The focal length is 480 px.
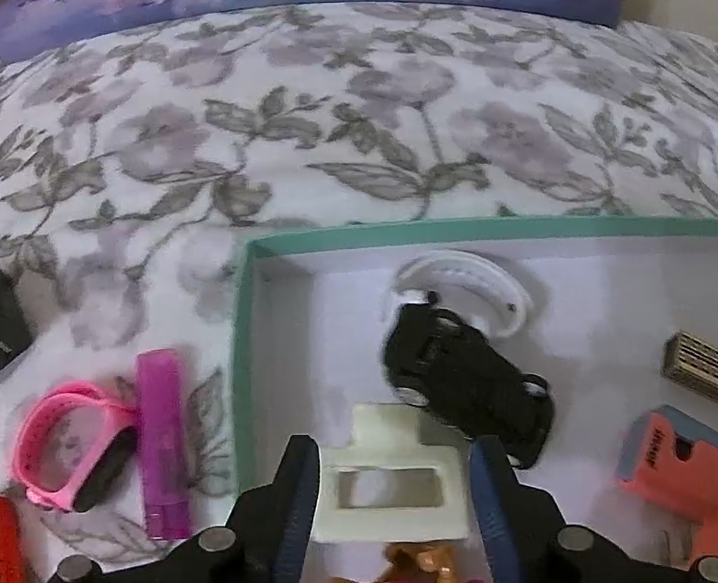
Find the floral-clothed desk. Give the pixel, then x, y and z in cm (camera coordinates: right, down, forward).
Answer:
(157, 156), at (-12.0, -8.1, 26.1)

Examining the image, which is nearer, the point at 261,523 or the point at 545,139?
the point at 261,523

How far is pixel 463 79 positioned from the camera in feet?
0.975

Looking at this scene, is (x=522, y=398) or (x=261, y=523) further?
(x=522, y=398)

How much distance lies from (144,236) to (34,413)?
0.105 meters

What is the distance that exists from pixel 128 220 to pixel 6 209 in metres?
0.104

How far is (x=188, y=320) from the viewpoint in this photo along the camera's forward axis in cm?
21.2

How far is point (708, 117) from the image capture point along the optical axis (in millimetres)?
305

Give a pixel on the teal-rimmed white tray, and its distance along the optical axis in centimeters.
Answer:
[241,352], 17.8 centimeters

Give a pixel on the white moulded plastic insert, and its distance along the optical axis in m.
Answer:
(389, 486), 0.152 m

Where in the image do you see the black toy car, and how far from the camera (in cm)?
[467, 388], 15.9 cm

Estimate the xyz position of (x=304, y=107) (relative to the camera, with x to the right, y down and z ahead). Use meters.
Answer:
(-0.034, -0.113, 0.280)

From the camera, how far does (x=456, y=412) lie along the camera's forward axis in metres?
0.156

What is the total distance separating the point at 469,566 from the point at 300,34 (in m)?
0.351

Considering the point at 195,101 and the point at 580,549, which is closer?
the point at 580,549

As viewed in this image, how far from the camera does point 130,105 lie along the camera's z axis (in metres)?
0.287

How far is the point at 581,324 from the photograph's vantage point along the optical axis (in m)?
0.209

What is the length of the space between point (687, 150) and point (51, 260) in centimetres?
41.7

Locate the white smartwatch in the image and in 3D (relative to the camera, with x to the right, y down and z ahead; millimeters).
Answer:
(463, 289), at (48, -1, 217)

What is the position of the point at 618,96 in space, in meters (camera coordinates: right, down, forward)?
(0.190, -0.150, 0.302)

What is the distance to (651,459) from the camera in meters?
0.157

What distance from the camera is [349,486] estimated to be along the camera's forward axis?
15.1cm
